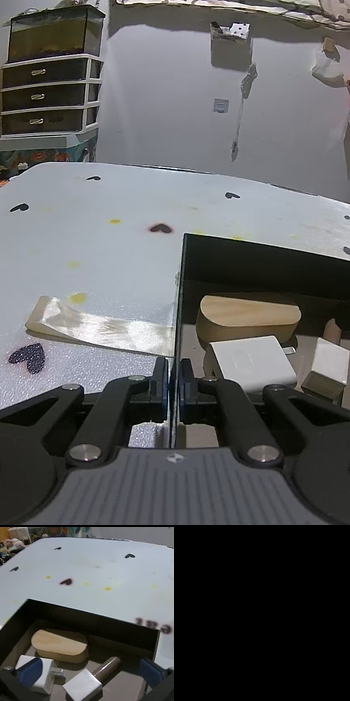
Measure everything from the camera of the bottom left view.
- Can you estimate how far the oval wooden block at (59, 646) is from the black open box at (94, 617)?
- Approx. 6.6 centimeters
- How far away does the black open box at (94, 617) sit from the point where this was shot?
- Approx. 21.2 centimeters
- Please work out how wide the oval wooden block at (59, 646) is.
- Approx. 4.5 centimeters
